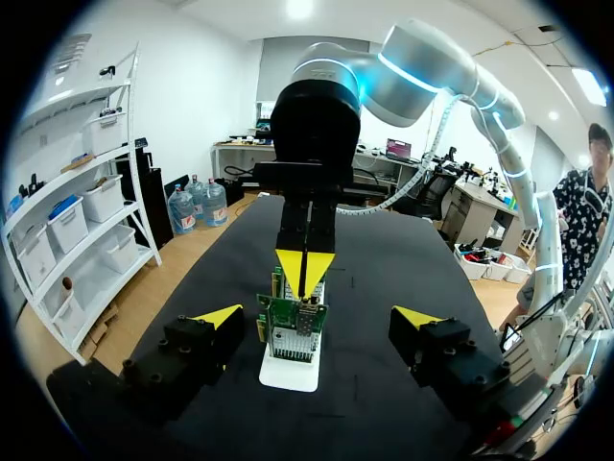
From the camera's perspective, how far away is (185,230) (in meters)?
1.718

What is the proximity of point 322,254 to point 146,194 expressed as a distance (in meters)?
1.802

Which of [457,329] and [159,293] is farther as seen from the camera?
[159,293]

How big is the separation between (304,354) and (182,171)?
247.0 centimetres

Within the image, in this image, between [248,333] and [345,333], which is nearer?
[248,333]

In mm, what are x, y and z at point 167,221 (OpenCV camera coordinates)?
(-1398, -126, 1519)

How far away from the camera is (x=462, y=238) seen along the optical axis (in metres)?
1.653

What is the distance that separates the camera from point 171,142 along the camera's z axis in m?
1.588

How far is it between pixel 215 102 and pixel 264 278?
2735 millimetres

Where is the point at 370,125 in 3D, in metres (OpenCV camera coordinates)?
(0.819, -1.647, 2.648)

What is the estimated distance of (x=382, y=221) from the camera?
673 millimetres

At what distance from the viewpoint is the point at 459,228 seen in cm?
165.5

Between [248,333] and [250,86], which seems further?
[250,86]

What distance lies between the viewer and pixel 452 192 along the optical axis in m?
1.825

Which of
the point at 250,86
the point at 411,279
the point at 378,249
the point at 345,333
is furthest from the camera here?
the point at 250,86

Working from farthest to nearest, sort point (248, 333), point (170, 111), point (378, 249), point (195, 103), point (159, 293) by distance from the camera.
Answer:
point (195, 103) > point (170, 111) > point (159, 293) > point (378, 249) > point (248, 333)

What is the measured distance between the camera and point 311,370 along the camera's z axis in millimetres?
238

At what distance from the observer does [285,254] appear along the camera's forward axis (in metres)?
0.162

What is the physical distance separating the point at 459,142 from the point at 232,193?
340.4 centimetres

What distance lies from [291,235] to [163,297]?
4.716 ft

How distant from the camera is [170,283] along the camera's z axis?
117.4 centimetres

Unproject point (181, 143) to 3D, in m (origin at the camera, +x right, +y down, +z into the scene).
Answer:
(-1.526, -1.034, 1.746)

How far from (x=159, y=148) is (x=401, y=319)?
2327 mm
